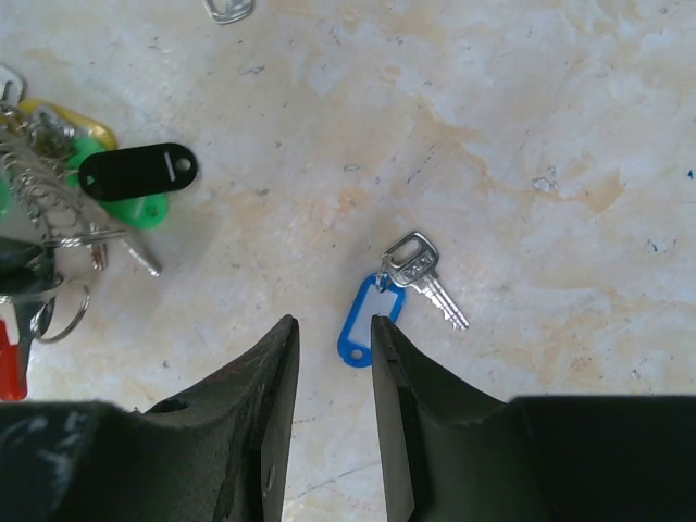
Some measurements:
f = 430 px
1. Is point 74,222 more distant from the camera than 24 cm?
No
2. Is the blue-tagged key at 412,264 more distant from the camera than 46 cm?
No
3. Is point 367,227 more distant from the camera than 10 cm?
Yes
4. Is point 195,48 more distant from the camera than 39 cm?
No
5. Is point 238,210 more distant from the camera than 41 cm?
No
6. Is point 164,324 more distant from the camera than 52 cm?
No
